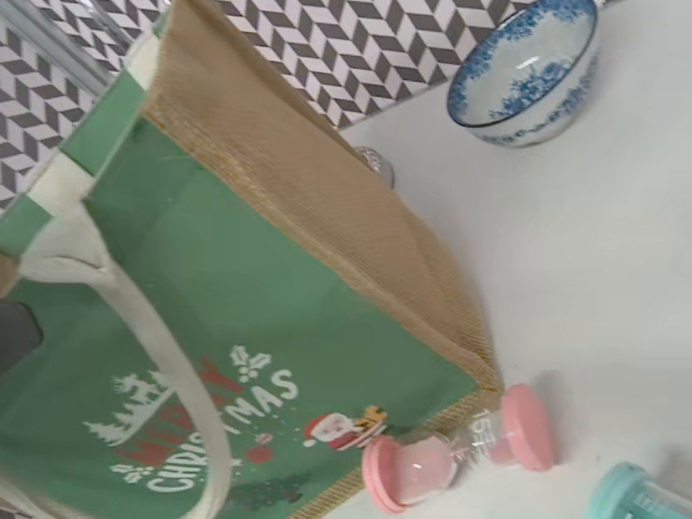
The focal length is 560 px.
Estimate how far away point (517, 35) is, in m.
0.478
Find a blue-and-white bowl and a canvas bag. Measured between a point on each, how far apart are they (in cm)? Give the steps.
Blue-and-white bowl: at (534, 101), depth ≈ 41.0 cm
Canvas bag: at (255, 310), depth ≈ 27.5 cm
Gap in the image plane ≈ 22.9 cm
Depth gap = 41.0 − 27.5 = 13.5 cm
Straight-line distance = √(gap in the image plane² + depth gap²) = √(22.9² + 13.5²) = 26.6 cm
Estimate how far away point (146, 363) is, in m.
0.263
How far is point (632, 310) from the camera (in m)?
0.315
